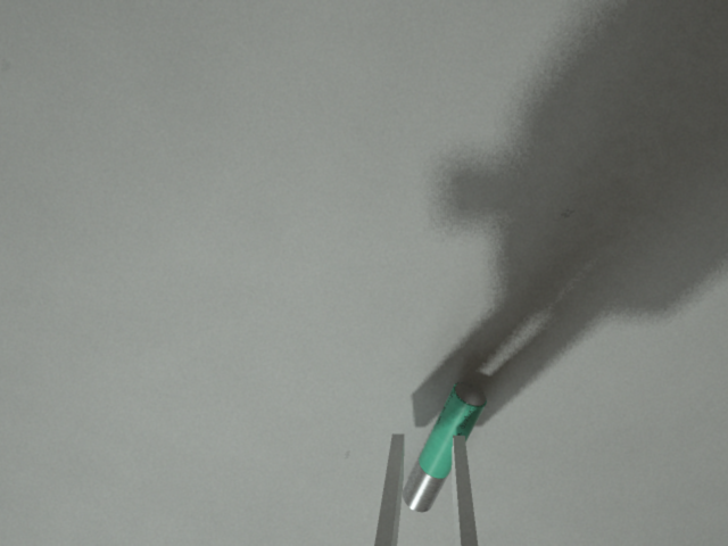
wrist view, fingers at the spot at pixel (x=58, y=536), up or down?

down

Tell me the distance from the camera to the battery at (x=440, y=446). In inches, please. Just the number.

5.3

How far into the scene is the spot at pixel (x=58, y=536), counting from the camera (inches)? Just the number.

6.3

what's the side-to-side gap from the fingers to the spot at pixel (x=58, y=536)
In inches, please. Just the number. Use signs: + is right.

-5.1

